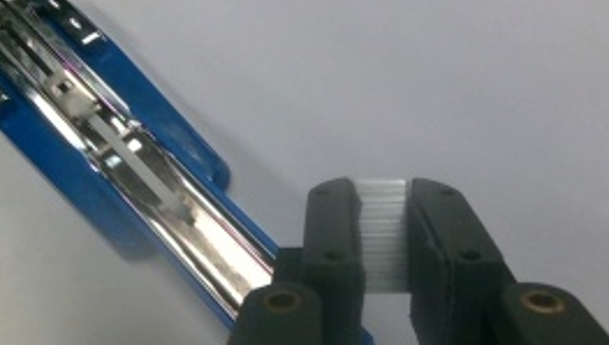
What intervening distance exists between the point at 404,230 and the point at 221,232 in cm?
6.3

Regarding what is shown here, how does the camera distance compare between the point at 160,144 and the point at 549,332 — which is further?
the point at 160,144

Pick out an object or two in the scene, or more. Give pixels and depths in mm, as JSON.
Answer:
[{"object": "stapler", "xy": [112, 149], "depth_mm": 166}]

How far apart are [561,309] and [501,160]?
0.126 meters

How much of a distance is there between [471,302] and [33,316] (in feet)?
0.526

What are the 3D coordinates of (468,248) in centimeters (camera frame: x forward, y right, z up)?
(7.6, 2.6, -1.2)

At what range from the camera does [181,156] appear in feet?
0.533

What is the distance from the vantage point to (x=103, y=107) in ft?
0.575

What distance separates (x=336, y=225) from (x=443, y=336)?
0.082 feet

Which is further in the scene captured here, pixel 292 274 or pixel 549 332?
pixel 292 274

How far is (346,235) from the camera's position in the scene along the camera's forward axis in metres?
0.082

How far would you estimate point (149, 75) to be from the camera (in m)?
0.221

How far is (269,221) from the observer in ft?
0.600

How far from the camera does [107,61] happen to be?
0.698 ft

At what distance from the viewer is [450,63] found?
0.673 ft

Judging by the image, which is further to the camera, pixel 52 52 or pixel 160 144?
pixel 52 52

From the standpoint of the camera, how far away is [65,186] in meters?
0.189

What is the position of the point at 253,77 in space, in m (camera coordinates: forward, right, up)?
(0.214, -0.021, 0.040)
